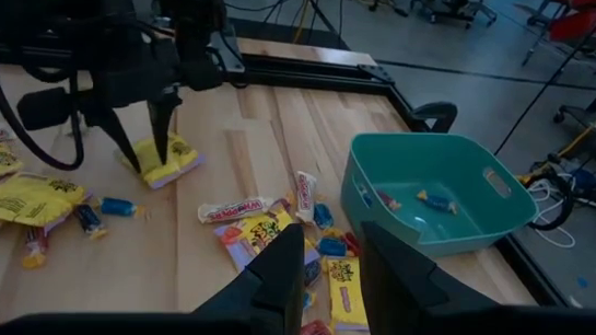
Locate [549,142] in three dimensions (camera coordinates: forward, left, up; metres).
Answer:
(2.663, -1.857, 0.181)

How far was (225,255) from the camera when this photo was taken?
1.142 ft

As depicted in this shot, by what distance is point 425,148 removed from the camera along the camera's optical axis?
47.7 centimetres

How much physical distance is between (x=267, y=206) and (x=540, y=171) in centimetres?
211.2

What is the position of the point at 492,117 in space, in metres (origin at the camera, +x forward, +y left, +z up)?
(2.765, -1.490, 0.381)

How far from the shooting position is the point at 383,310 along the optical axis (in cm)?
7.9

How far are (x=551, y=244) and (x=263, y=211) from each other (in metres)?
1.989

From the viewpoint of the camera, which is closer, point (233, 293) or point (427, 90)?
point (233, 293)

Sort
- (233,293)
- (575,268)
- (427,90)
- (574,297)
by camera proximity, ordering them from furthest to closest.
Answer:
(427,90)
(575,268)
(574,297)
(233,293)

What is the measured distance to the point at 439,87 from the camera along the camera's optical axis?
2964 millimetres

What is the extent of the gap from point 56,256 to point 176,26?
1.190ft

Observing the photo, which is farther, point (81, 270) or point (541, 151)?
point (541, 151)

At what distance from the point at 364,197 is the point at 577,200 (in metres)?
2.394

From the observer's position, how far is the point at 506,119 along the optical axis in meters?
2.788

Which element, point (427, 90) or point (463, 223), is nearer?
point (463, 223)

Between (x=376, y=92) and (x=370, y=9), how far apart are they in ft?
12.710

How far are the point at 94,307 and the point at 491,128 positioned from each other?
9.323 feet

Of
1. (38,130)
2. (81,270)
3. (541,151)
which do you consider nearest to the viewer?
(81,270)

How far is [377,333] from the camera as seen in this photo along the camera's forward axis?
8.3 centimetres

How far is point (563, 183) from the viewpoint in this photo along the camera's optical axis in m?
1.852

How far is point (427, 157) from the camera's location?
487 mm

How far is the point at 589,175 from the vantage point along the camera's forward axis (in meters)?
2.263

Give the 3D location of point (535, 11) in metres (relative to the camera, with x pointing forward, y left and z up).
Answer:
(4.982, -3.254, 2.139)
